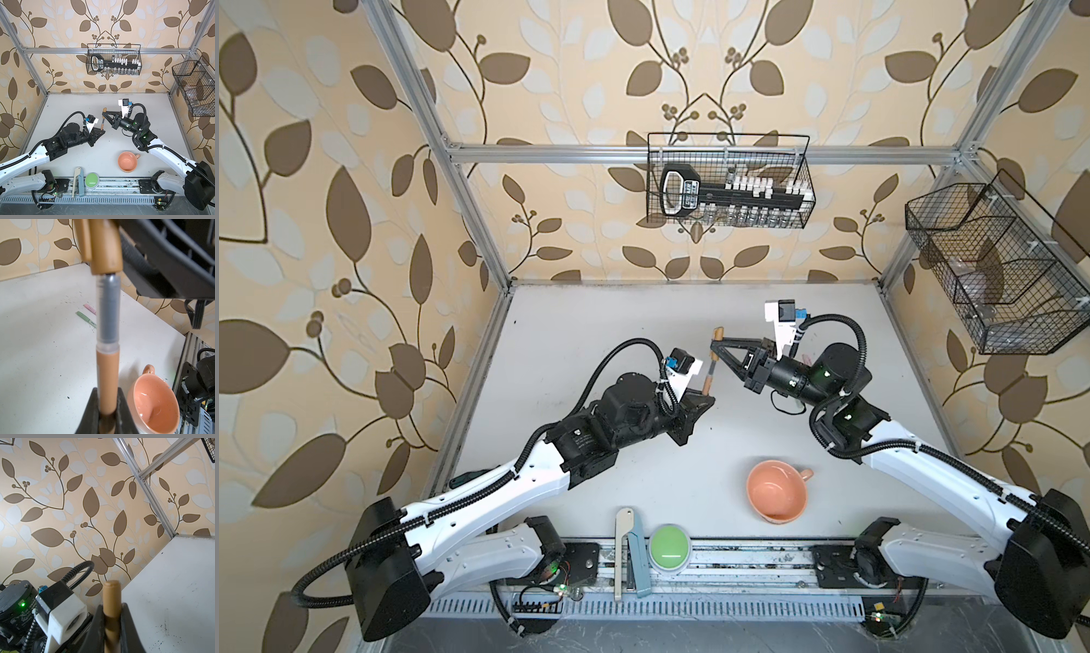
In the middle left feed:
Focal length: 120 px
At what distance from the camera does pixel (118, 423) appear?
0.062m

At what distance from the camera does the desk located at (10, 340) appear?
0.338m

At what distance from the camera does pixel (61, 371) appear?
0.326m

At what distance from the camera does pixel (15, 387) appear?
0.277m

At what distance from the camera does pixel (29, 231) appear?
0.470m

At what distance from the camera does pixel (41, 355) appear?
0.337m

